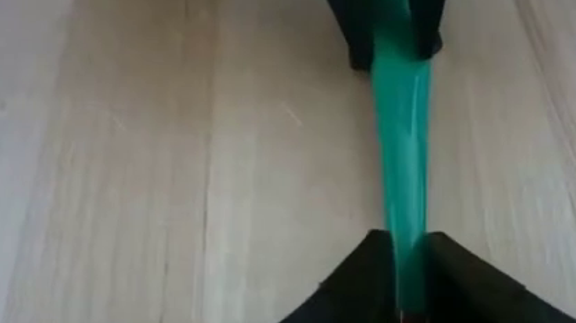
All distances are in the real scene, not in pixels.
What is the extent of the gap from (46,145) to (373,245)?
0.287ft

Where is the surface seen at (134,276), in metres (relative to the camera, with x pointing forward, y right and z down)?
(0.106, -0.034, 0.026)

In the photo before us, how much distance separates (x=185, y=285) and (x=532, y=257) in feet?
0.26

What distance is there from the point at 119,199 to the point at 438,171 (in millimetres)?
79

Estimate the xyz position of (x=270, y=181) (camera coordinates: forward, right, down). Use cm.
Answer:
(11.2, -0.4, 0.5)

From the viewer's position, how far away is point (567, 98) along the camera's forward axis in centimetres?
11.1

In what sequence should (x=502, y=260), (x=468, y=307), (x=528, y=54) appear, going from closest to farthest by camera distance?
(x=468, y=307) → (x=502, y=260) → (x=528, y=54)

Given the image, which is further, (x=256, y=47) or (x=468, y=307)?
(x=256, y=47)

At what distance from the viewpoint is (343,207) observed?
107mm

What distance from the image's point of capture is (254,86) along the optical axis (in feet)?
0.41

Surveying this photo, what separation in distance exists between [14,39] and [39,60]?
0.01 metres

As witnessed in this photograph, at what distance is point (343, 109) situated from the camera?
118 millimetres

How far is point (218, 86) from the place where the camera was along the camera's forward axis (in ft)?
0.41

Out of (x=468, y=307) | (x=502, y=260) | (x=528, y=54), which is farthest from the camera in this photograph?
(x=528, y=54)

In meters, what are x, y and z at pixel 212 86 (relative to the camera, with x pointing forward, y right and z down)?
(0.125, -0.020, -0.020)

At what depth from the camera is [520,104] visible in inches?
4.41

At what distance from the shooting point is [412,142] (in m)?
0.11

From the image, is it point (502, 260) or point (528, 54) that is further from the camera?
point (528, 54)

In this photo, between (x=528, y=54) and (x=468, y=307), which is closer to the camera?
(x=468, y=307)

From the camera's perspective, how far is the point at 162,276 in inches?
4.16

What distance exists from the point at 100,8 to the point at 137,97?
34 mm

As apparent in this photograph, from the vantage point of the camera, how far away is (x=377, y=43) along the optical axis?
0.402 ft

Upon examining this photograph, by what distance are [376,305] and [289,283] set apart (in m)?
0.04
